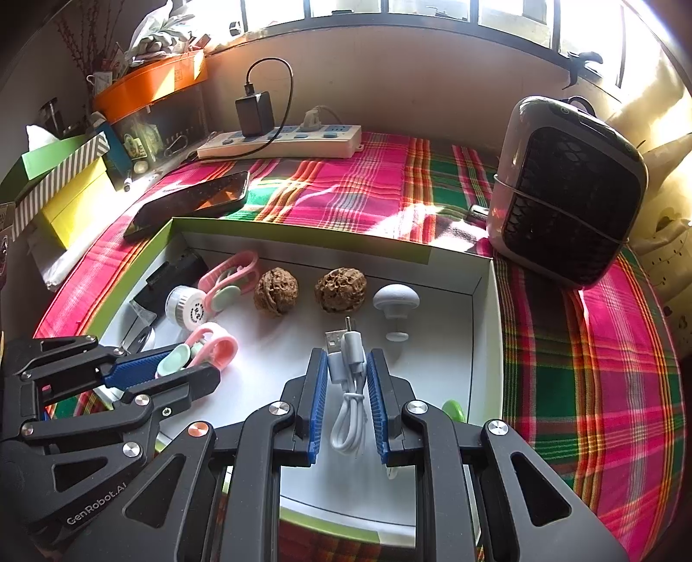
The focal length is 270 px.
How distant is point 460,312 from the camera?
6.09 inches

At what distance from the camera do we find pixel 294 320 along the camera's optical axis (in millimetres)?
158

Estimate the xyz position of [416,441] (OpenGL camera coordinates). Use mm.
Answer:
(22, -45, -68)

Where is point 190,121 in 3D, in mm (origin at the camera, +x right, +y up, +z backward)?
(-322, 355, -409)

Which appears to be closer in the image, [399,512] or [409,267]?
[399,512]

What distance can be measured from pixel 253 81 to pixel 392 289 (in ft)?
1.708

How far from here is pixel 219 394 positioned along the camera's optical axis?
0.130 metres

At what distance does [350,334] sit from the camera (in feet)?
0.395

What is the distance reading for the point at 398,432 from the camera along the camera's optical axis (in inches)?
2.83

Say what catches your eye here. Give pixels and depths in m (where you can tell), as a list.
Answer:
- tray (485, 303): 0.136 m
- pink clip (229, 277): 0.159 m
- small heater (567, 195)
- mushroom-shaped knob (396, 298): 0.139 m

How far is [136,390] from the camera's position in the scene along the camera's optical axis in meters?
0.084

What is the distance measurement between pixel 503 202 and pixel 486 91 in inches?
11.52

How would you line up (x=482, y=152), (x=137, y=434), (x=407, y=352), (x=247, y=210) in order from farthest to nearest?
1. (x=482, y=152)
2. (x=247, y=210)
3. (x=407, y=352)
4. (x=137, y=434)

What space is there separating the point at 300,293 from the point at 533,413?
6.43 inches

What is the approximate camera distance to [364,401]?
12.6 centimetres

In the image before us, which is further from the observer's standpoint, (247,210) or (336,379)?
(247,210)

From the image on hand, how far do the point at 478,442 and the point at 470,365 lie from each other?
2.98 inches

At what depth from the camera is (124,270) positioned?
0.204 metres
